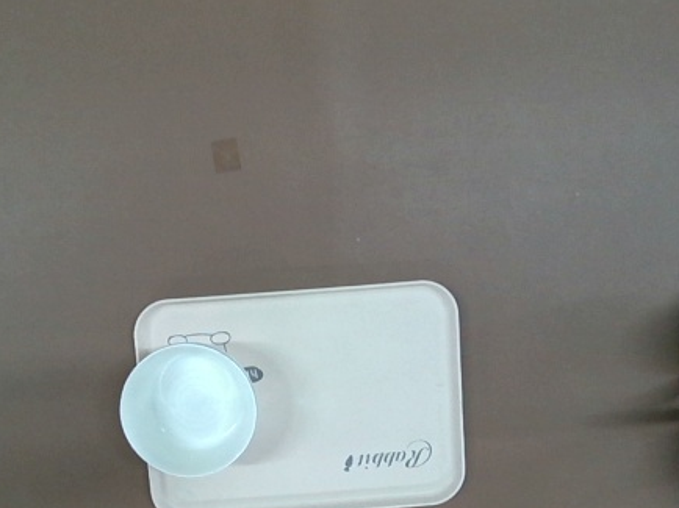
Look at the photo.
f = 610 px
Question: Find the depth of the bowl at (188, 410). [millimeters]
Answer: 570 millimeters.

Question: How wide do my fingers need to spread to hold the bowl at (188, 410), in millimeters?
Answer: Probably around 119 millimeters.

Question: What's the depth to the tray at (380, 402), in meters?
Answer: The tray at (380, 402) sits about 0.586 meters away.

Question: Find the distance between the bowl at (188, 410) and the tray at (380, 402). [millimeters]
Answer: Looks like 184 millimeters.

